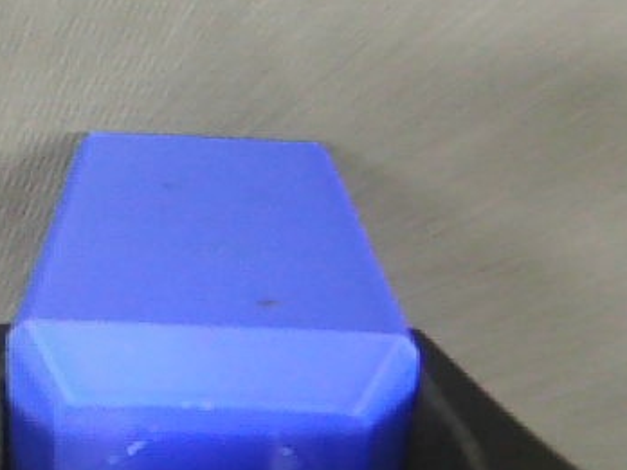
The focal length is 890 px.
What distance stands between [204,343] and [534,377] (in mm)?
134

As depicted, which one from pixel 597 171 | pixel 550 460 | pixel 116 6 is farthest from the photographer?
pixel 597 171

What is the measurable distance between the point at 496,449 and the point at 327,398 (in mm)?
19

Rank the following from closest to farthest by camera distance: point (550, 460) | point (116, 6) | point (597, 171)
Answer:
point (550, 460) < point (116, 6) < point (597, 171)

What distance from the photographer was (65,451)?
0.312 feet

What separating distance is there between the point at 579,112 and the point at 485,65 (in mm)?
23

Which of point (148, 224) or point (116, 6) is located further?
point (116, 6)

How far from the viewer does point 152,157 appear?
0.161 meters

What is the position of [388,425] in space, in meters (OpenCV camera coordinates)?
(0.008, 0.021, 0.102)

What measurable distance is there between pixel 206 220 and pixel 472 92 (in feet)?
0.262

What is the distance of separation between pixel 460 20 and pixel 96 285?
11.1 cm

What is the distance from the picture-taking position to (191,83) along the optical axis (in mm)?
181

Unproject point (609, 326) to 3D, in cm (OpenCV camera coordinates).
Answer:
(6.5, 2.0, 21.1)

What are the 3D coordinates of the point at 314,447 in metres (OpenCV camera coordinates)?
(0.000, 0.023, 0.100)

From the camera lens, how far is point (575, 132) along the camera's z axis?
19.5 cm

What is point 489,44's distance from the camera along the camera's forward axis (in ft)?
0.613

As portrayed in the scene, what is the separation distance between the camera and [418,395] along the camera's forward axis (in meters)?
0.103

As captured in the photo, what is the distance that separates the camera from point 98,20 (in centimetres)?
17.4

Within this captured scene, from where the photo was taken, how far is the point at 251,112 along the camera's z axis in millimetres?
185

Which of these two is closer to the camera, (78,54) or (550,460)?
(550,460)

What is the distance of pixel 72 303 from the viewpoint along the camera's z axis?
98 mm

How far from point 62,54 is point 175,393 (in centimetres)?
10.3
